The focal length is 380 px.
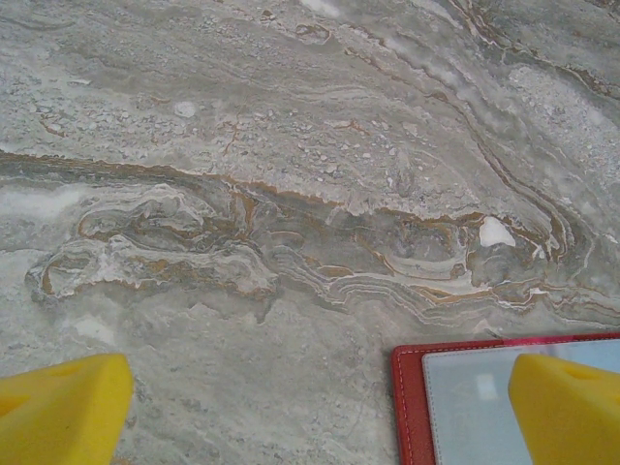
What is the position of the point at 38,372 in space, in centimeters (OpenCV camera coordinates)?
(-5.8, 2.9, 7.9)

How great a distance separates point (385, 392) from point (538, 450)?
0.301ft

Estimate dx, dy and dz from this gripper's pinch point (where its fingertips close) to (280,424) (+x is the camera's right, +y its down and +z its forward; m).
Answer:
(-0.016, 0.045, 0.065)

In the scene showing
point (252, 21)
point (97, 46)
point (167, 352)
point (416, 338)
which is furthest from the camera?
point (252, 21)

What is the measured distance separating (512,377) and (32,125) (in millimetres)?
223

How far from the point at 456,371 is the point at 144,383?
13.3 centimetres

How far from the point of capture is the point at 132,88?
19.7cm

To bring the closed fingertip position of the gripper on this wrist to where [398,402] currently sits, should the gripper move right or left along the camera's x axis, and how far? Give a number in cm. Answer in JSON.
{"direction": "right", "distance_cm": 3.5}

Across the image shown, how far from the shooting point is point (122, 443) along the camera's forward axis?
14.6cm

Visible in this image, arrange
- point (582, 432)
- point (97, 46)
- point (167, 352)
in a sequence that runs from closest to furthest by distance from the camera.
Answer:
point (582, 432) → point (167, 352) → point (97, 46)

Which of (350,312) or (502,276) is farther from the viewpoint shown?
(502,276)

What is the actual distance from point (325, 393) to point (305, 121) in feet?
0.46

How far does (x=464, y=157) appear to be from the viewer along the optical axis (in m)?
0.22

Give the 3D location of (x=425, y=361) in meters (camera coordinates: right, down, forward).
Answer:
(0.049, 0.057, 0.169)

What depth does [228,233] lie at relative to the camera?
0.594 feet

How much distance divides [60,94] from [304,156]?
0.13 m

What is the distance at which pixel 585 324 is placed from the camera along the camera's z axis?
20.0 cm

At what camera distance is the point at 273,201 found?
0.19 meters

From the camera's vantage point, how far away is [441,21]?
257mm

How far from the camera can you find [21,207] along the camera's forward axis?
16.8 cm

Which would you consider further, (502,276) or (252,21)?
(252,21)

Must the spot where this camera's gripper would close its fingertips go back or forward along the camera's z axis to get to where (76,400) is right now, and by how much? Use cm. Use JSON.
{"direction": "back", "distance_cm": 1.9}

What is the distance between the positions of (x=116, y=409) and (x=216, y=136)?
143 mm

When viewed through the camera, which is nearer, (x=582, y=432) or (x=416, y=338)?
(x=582, y=432)

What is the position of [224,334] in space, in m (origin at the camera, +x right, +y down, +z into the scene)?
(-0.040, 0.044, 0.166)

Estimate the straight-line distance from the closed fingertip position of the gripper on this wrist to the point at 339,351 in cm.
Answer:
8.2

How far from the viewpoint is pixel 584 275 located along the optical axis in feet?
0.69
